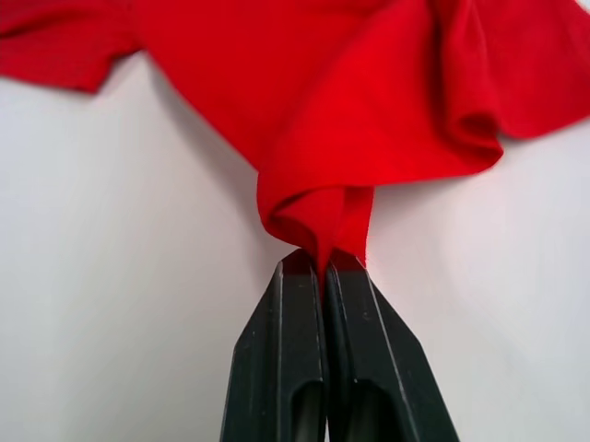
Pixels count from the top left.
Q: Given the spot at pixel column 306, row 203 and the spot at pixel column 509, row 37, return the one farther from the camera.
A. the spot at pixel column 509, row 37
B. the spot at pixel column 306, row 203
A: A.
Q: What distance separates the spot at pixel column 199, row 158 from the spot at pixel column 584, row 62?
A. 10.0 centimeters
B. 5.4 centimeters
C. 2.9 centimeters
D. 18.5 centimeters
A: D.
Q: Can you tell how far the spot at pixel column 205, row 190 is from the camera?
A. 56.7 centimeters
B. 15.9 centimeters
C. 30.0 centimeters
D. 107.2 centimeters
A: B.
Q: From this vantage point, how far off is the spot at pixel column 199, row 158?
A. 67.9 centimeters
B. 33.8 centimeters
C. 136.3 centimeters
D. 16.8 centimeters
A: D.
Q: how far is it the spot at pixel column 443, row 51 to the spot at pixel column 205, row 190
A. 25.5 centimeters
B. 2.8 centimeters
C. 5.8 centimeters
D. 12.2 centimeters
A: D.
